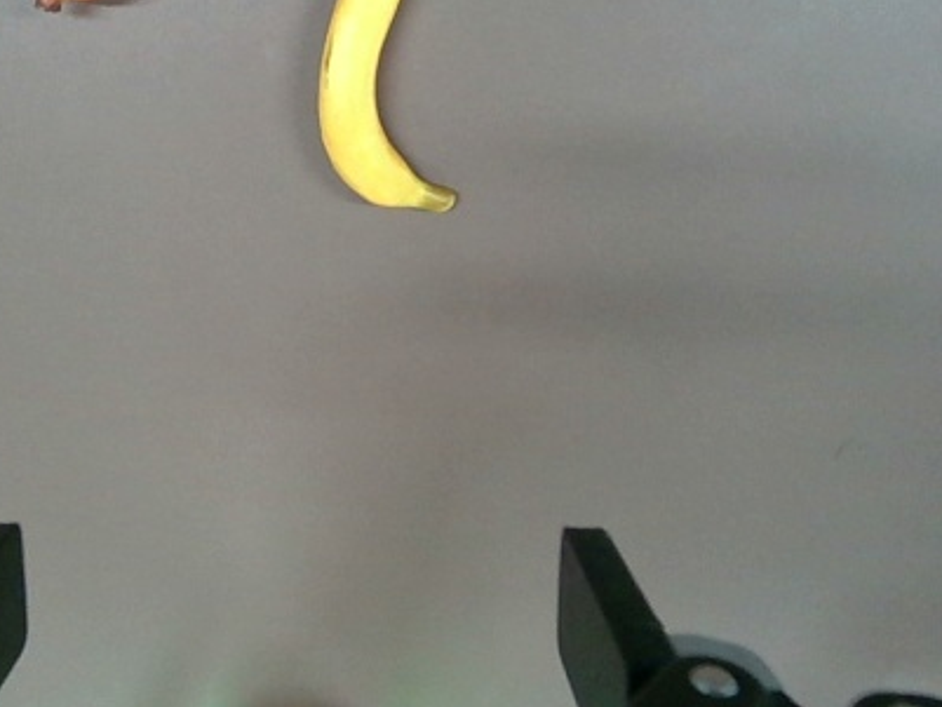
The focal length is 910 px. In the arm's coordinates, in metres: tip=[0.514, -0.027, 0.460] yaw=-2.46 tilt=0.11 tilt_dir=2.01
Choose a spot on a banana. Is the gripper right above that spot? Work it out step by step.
Banana: at (362, 81)
Where the gripper would land: (350, 190)
Gap right in the picture ~ 0.010 m
Gap up in the picture ~ 0.074 m
Picture right, in the arm's axes = (cos(yaw), sin(yaw)) = (cos(-2.46), sin(-2.46)) = (-0.777, -0.630)
Picture up, in the arm's axes = (-sin(yaw), cos(yaw)) = (0.630, -0.777)
Move = gap right * picture right + gap up * picture up = 0.010 * (-0.777, -0.630) + 0.074 * (0.630, -0.777) = (0.039, -0.064) m
Target = tip + move = (0.514, -0.027) + (0.039, -0.064) = (0.553, -0.091) m
Distance to move = sqrt(0.039**2 + (-0.064)**2) = 0.075 m
Lined up (within 0.02 m)? 0.075 >= 0.02, so no
